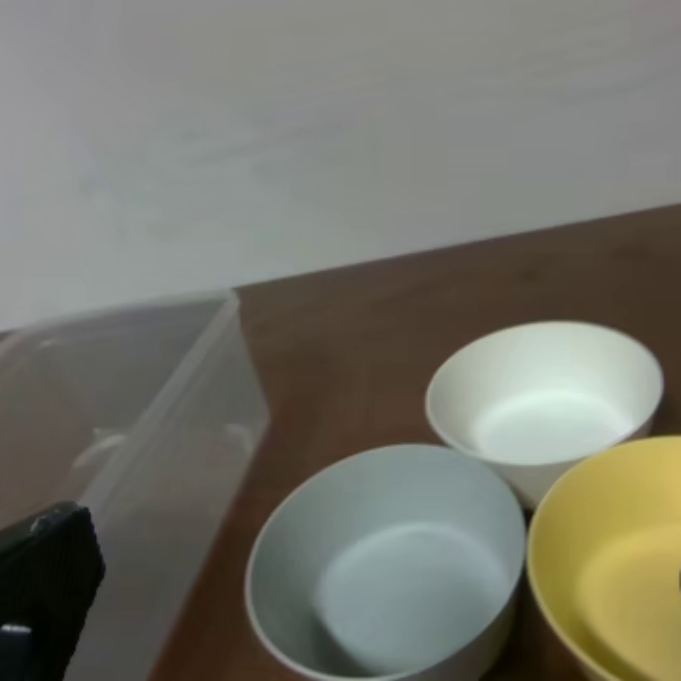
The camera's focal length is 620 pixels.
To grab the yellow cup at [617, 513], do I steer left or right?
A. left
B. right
B.
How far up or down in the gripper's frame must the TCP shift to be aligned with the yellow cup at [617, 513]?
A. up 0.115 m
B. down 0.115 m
B.
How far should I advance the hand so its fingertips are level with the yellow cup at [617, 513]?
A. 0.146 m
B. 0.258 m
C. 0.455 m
A.
